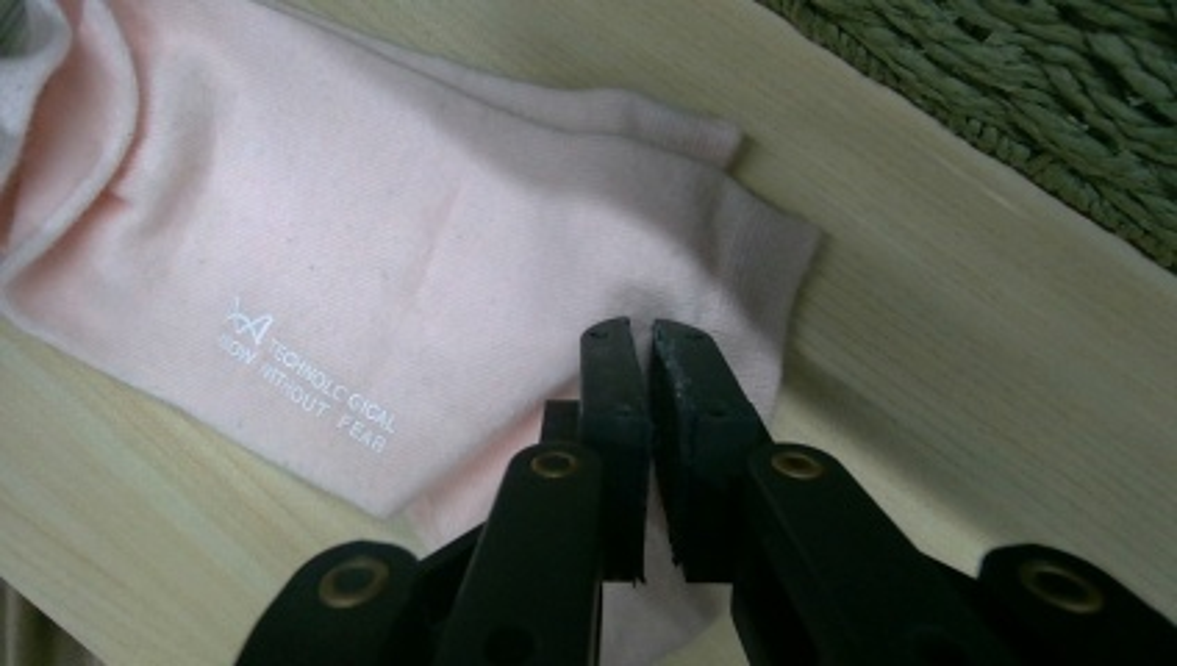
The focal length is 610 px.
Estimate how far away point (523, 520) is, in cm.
6.2
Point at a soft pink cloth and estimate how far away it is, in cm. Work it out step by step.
Position in the image: (331, 226)
Opposite edges: (328, 489), (429, 60)
Size in pixels = √((429 − 328)² + (489 − 60)²) = 441 px
Physical size ≈ 7.7 cm
Depth = focal length × physical size ÷ size in pixels = 610 × 7.7 ÷ 441 = 10.7 cm
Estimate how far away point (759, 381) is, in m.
0.105
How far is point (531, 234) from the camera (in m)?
0.097
